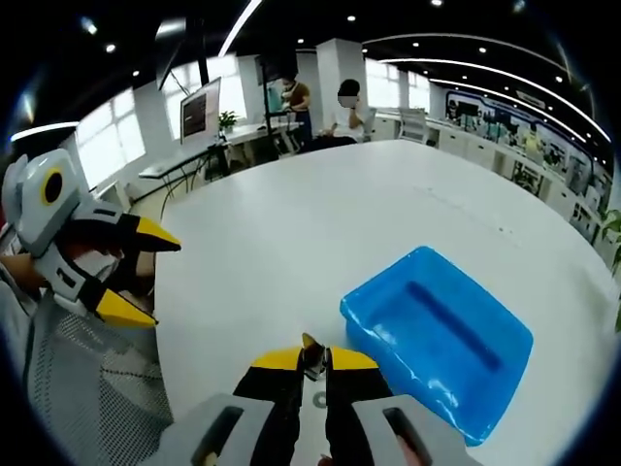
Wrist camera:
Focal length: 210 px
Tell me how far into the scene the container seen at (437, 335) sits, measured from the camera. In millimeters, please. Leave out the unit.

166

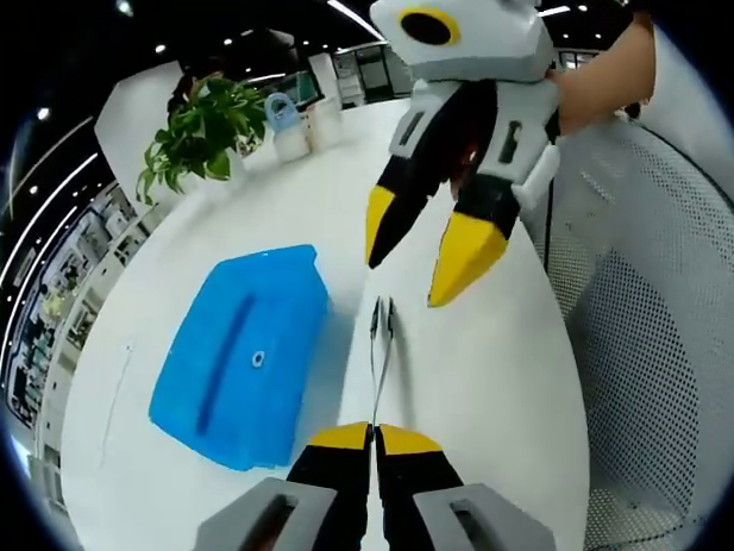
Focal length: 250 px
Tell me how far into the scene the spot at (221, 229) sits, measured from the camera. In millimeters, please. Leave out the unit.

429

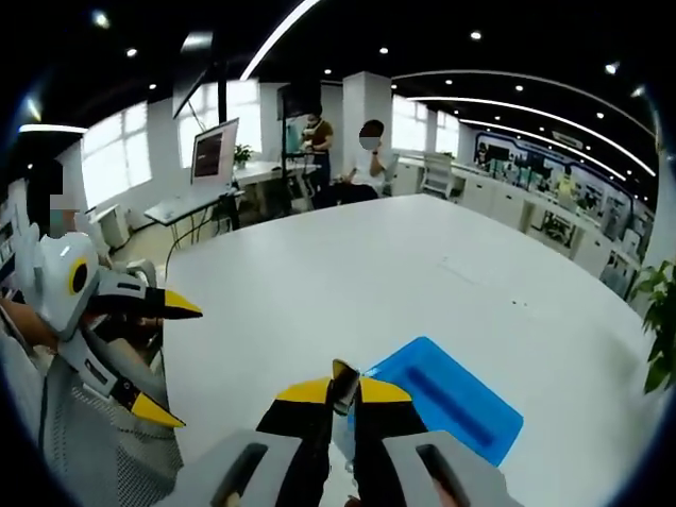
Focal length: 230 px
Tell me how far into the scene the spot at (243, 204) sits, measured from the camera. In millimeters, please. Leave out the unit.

2155

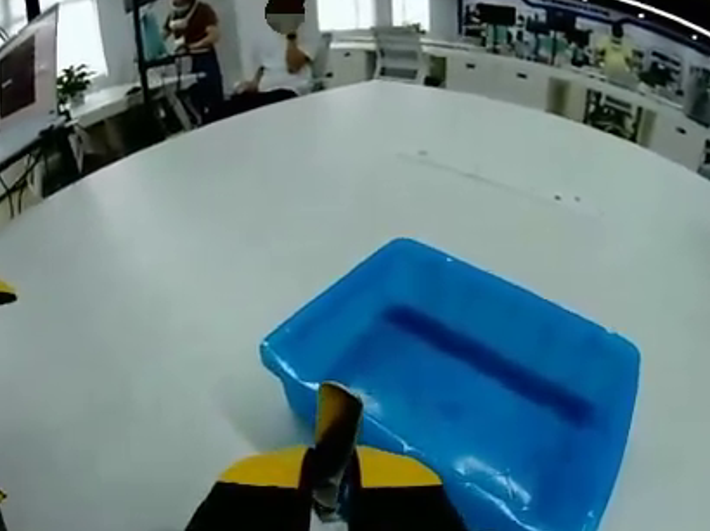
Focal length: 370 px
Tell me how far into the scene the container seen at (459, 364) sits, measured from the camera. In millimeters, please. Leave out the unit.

211

